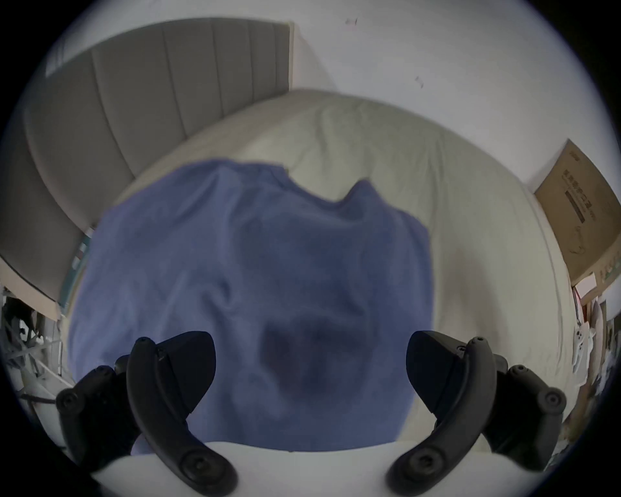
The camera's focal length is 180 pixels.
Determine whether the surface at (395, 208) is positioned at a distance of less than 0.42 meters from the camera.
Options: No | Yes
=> Yes
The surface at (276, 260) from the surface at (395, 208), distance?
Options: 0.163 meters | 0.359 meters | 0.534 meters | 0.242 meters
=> 0.163 meters
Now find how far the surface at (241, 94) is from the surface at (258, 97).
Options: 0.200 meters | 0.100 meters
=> 0.100 meters
